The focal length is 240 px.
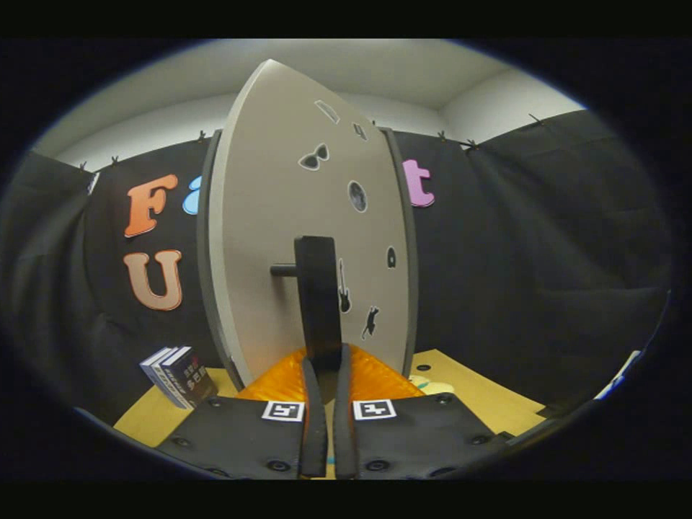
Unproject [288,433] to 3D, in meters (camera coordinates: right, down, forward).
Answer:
(-0.017, 0.063, 0.053)

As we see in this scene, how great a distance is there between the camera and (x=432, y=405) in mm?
67

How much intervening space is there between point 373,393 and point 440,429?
41 mm

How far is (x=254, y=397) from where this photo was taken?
0.077 metres

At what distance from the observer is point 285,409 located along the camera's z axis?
68 mm

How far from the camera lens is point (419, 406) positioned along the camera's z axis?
6.7 cm

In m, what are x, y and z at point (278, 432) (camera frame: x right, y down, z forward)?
(-0.020, 0.063, 0.053)

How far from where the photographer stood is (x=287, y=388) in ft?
0.290

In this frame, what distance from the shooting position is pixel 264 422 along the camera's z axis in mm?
57

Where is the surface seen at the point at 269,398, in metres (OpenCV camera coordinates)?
(-0.031, 0.066, 0.078)

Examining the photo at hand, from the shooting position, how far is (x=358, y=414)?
2.59 inches

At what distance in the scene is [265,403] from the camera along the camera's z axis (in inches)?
2.74

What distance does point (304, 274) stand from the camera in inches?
4.67
